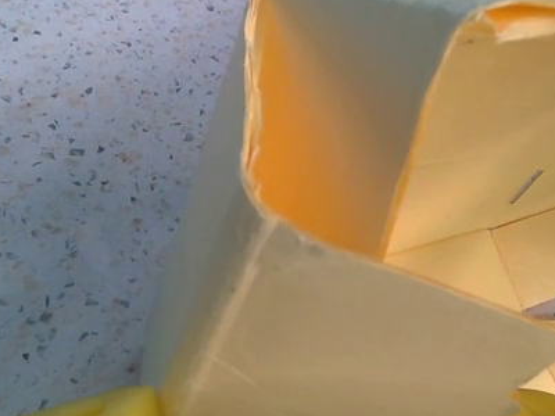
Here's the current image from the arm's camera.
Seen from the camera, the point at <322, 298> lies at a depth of 7 cm.
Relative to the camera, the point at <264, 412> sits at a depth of 9 cm.
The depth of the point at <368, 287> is 7 cm.
